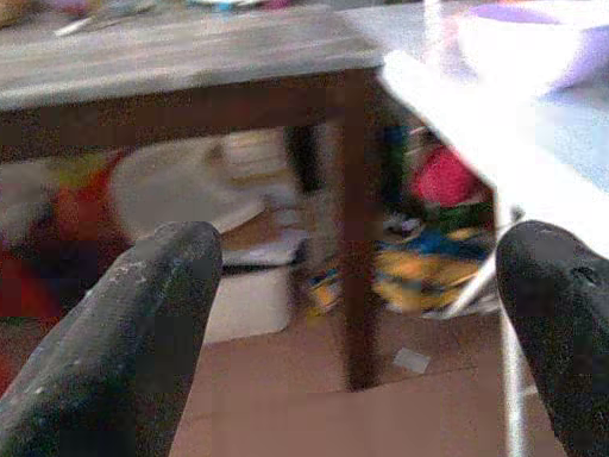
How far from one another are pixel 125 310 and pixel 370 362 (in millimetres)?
936

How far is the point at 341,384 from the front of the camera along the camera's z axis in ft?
3.300

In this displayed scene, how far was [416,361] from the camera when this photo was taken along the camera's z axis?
40.72 inches

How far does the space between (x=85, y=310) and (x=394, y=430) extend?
3.101ft

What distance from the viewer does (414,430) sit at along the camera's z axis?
0.910 meters

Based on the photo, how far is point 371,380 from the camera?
0.989m

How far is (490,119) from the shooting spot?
38.3cm

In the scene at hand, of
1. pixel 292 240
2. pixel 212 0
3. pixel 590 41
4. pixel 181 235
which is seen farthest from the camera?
pixel 292 240

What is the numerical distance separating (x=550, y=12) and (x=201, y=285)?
50.9 centimetres

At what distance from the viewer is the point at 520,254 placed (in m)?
0.091

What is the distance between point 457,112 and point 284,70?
23.5 centimetres

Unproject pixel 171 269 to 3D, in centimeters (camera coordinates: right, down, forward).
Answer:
(-2.1, 0.6, 7.6)

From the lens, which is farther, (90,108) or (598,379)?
(90,108)

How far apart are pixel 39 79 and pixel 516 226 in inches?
24.94

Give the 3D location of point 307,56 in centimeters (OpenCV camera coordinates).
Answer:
(0.3, -21.2, 59.3)

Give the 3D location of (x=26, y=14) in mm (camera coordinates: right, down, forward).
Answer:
(-509, -392, 903)

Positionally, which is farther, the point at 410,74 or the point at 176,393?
the point at 410,74

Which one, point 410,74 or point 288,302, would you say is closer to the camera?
point 410,74

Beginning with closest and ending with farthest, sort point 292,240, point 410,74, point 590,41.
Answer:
point 590,41
point 410,74
point 292,240

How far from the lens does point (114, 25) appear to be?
2.715ft

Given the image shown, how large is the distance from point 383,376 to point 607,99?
0.750 m

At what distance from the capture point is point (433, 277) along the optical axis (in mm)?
947

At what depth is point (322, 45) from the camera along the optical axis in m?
0.624
